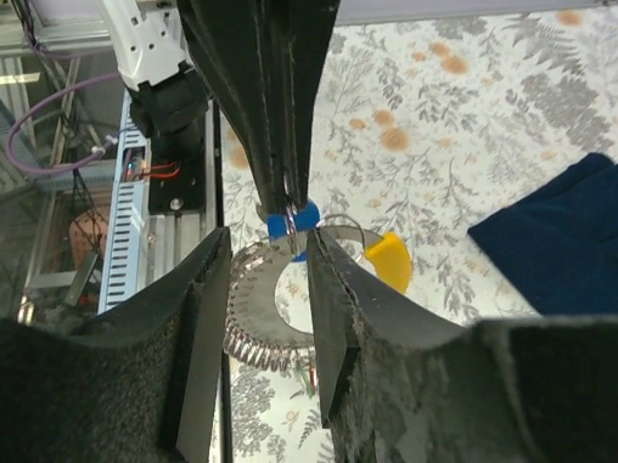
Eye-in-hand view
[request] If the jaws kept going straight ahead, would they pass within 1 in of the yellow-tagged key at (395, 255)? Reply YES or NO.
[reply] NO
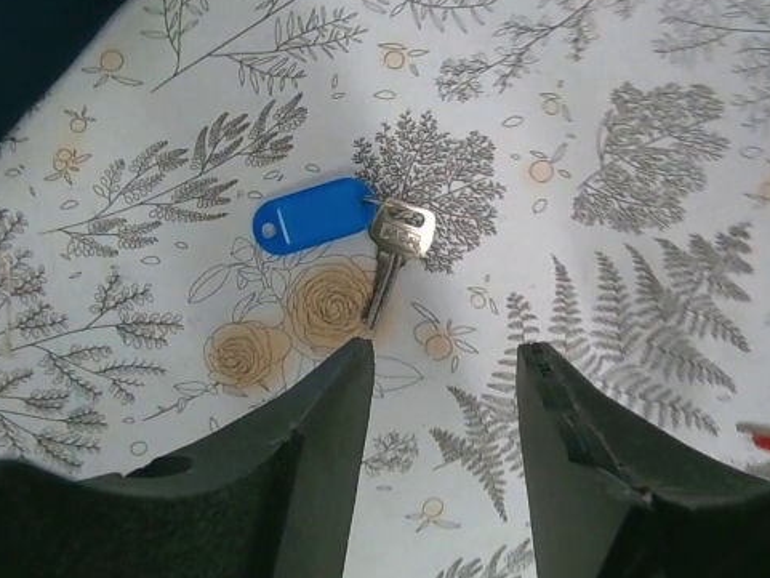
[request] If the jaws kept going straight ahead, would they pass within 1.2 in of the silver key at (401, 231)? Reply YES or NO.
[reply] NO
